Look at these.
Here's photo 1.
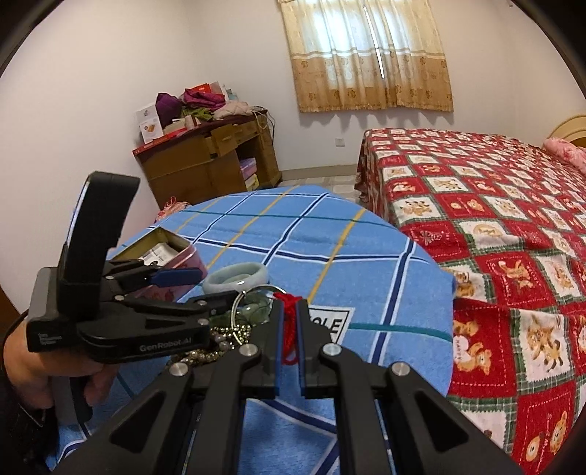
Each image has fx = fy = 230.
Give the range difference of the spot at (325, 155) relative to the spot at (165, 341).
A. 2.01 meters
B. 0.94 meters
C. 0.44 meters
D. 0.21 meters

A

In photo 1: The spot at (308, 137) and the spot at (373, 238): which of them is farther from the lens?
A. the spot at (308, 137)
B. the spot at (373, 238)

A

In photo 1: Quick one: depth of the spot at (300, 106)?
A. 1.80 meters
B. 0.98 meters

A

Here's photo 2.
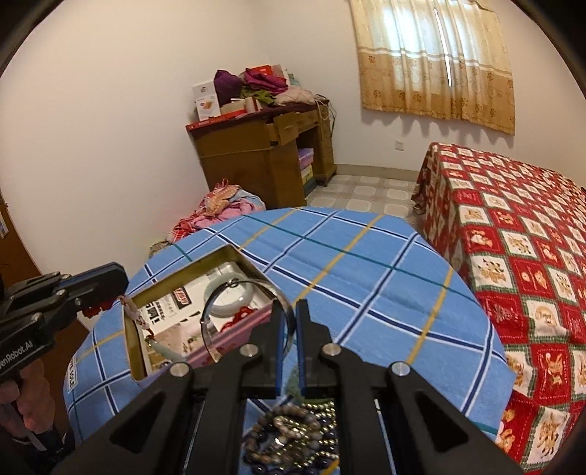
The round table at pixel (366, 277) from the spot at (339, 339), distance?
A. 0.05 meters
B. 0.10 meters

B

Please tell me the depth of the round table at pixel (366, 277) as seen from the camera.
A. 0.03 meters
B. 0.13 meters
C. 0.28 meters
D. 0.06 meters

C

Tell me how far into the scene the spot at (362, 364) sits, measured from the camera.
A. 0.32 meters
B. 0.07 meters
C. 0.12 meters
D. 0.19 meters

B

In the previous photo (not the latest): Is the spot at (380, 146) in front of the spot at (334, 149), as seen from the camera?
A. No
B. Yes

B

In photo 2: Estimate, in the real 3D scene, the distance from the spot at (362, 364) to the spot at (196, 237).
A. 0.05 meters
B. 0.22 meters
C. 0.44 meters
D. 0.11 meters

C

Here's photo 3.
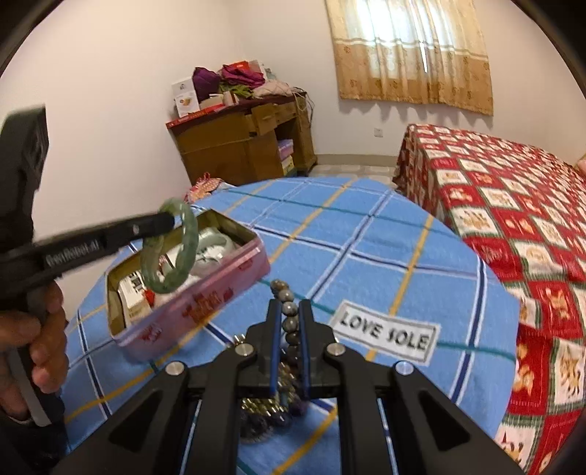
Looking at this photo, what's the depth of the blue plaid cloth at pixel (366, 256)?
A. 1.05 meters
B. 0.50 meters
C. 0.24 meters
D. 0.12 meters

C

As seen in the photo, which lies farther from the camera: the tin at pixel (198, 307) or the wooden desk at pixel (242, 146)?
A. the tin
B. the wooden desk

B

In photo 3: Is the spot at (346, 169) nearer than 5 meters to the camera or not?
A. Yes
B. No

A

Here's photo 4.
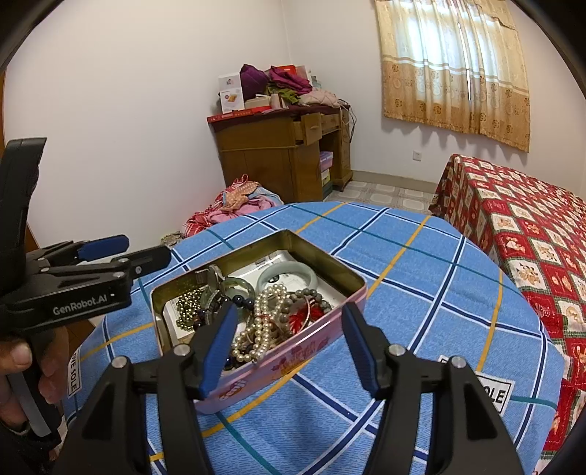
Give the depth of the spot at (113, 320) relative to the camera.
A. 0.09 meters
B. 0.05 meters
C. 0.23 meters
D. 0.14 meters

C

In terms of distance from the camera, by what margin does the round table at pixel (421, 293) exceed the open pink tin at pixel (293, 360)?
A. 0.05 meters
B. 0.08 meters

A

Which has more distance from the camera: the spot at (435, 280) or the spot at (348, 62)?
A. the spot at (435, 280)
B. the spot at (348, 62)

B

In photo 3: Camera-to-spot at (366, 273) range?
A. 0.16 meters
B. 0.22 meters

B

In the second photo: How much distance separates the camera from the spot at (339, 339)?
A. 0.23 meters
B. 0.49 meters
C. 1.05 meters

A

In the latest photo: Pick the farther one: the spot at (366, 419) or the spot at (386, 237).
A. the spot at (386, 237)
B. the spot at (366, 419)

A

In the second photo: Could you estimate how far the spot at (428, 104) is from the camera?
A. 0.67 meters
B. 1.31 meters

B

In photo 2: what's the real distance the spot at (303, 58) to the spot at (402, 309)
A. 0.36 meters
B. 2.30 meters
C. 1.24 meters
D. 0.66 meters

B

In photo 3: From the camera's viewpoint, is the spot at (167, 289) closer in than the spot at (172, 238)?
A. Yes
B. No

A

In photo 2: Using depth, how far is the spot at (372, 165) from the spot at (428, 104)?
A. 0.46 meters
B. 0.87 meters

B

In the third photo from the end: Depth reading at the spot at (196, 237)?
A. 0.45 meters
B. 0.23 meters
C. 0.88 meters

A

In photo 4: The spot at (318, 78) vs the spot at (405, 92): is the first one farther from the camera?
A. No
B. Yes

B

